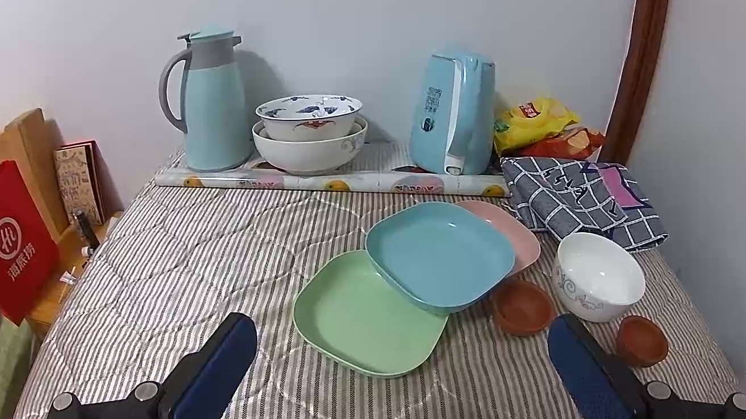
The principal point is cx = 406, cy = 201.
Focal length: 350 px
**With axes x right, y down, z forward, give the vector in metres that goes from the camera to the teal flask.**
[-0.308, -0.179, 0.489]

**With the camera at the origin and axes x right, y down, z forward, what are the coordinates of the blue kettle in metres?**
[0.077, -0.146, 0.499]

